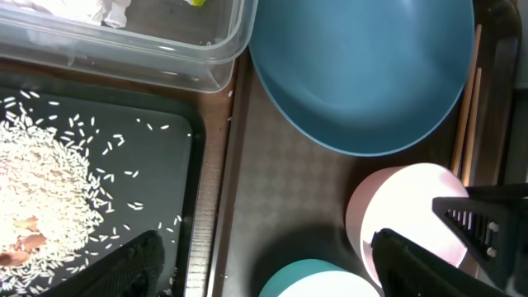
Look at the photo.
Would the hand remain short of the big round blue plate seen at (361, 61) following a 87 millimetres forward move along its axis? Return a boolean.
true
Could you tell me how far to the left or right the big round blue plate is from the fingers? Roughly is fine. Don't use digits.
right: ninety-four millimetres
